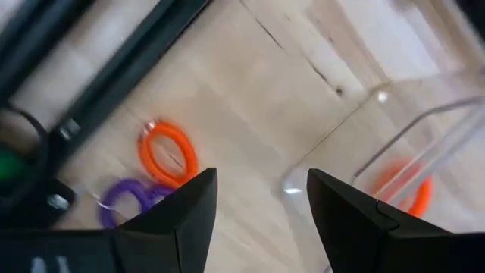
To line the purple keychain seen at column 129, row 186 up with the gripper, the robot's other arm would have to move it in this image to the right.
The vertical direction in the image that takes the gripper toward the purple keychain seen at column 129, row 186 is down.
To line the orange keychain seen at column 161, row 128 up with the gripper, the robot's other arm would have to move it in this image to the right.
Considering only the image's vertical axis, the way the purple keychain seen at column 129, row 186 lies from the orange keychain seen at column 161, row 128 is down.
